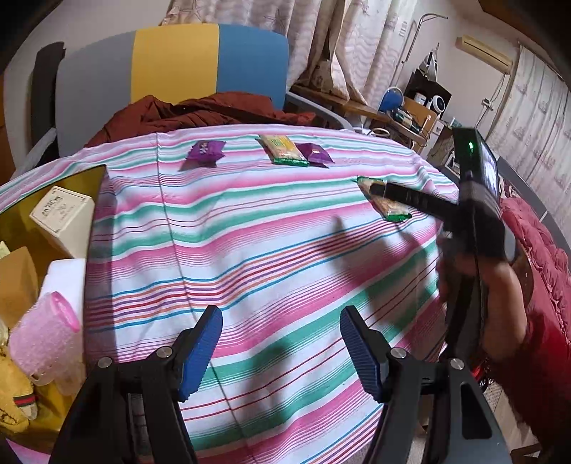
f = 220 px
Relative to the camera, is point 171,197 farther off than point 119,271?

yes

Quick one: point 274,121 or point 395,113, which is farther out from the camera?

point 395,113

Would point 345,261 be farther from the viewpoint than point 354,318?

yes

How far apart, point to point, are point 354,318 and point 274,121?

about 0.578 m

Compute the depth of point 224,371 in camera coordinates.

about 0.133 m

